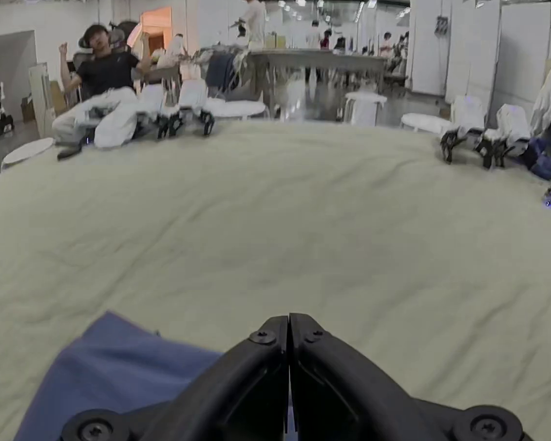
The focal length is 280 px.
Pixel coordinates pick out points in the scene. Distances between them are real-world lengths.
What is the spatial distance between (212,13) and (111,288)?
758.7cm

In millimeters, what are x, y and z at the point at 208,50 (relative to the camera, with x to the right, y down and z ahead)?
(-625, -1493, 2110)

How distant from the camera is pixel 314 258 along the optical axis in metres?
0.35

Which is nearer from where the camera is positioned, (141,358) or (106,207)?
(141,358)

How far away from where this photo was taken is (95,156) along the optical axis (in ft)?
2.40

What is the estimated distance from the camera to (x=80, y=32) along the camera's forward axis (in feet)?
15.99

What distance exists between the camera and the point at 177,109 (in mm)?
875

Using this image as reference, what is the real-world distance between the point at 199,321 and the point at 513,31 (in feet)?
13.41

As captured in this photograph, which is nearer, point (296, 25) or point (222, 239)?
point (222, 239)

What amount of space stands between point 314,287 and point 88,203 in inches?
18.36

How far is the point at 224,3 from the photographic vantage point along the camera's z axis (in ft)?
18.63

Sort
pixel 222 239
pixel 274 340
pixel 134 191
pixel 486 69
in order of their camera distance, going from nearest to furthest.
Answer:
pixel 274 340 → pixel 222 239 → pixel 134 191 → pixel 486 69

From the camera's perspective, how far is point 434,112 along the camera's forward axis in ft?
12.21

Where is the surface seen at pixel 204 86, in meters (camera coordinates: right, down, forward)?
(-0.252, -0.454, 0.860)

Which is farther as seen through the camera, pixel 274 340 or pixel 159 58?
pixel 159 58

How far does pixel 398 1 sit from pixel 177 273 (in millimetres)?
7598

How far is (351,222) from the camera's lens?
0.41 m

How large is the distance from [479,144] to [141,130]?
43.58 inches

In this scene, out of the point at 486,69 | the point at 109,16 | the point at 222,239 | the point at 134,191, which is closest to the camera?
the point at 222,239

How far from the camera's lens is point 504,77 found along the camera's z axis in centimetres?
234.0

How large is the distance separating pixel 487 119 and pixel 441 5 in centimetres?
309.5

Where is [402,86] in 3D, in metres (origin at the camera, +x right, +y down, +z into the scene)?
(2.933, -3.092, 5.442)

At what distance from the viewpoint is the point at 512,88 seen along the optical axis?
2257mm
